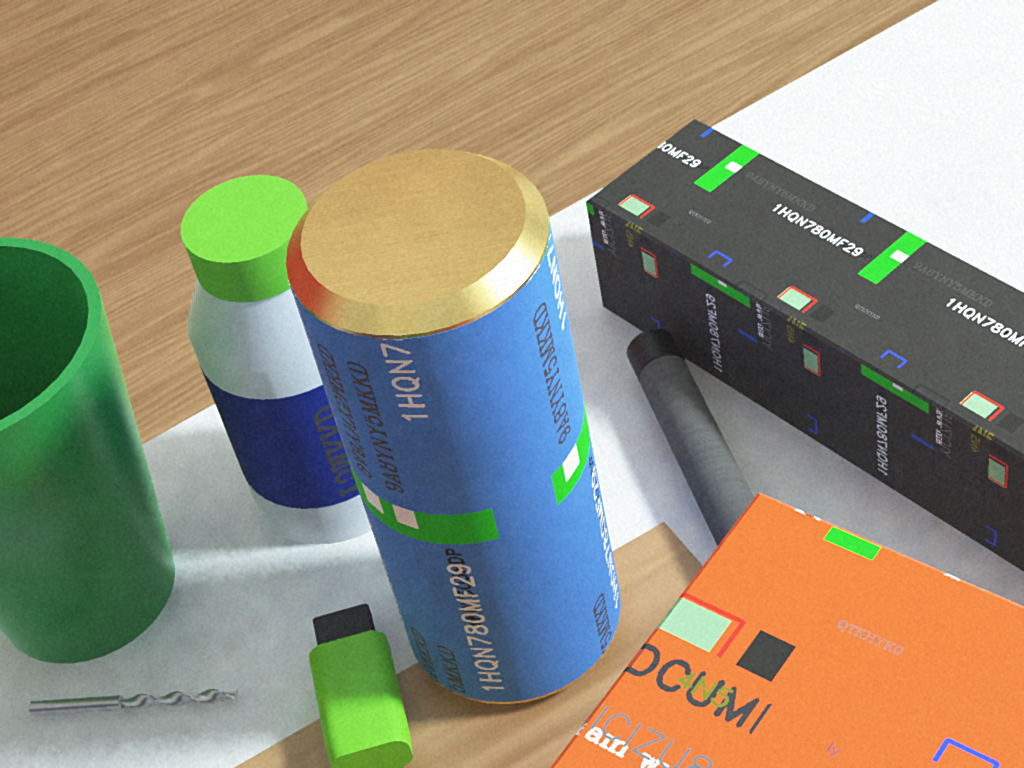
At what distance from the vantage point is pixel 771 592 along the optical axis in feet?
0.830

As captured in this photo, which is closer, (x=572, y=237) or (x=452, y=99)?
(x=572, y=237)

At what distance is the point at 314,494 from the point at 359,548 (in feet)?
0.072

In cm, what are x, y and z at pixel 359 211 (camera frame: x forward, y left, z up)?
(37.6, 3.0, 3.4)

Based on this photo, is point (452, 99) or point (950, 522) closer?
point (950, 522)

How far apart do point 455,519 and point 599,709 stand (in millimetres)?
154

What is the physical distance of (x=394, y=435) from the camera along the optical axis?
0.379 m

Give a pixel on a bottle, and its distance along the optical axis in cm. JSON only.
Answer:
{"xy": [267, 361], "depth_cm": 44.7}

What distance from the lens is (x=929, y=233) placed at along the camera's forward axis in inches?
21.24

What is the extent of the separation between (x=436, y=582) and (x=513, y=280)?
0.282 ft

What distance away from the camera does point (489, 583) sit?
41.2 centimetres

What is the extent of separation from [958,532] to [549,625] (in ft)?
0.362

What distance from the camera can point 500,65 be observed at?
188.0cm

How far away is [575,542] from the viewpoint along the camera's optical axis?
418 millimetres

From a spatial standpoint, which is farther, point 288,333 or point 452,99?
point 452,99

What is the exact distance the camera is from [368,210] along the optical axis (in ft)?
1.232

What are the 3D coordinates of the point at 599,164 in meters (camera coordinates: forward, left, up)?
(1.754, -0.081, 0.204)

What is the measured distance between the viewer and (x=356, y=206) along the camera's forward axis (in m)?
0.377
